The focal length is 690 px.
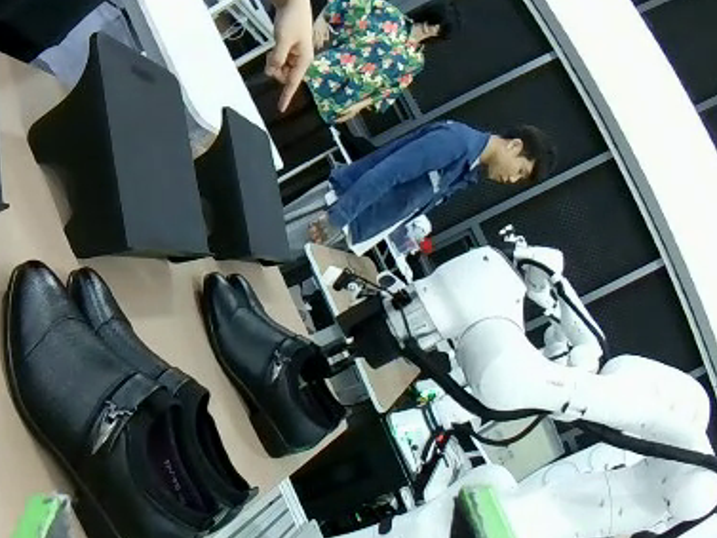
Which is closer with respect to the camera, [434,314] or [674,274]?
[434,314]

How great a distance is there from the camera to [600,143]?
188.98 inches

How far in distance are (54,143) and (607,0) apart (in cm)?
473.1

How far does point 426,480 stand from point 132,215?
1884mm

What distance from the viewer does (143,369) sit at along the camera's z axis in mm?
560

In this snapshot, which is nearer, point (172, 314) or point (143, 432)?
point (143, 432)

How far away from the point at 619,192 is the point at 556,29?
1249 millimetres

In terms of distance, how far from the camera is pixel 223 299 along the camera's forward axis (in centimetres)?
90.6

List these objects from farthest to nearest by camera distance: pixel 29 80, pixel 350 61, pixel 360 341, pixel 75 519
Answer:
pixel 350 61 > pixel 360 341 > pixel 29 80 > pixel 75 519

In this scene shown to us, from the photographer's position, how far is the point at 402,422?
7.465 ft

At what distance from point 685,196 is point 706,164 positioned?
286 mm

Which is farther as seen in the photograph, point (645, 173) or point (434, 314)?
point (645, 173)

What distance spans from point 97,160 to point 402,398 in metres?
2.136

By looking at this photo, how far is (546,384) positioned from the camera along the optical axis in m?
0.825

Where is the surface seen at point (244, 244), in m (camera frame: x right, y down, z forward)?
(-0.173, -0.039, 1.044)

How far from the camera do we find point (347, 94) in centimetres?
327.5

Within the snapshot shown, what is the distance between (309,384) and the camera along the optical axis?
93.5 cm

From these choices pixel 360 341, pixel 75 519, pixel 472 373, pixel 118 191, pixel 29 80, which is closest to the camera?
pixel 75 519

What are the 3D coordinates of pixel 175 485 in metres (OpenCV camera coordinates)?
(-0.138, 0.166, 0.498)

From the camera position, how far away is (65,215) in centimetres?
67.4

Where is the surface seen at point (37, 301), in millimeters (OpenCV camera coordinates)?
(-256, 24, 511)

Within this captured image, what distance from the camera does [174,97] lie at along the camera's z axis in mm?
835

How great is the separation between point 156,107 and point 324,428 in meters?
0.477
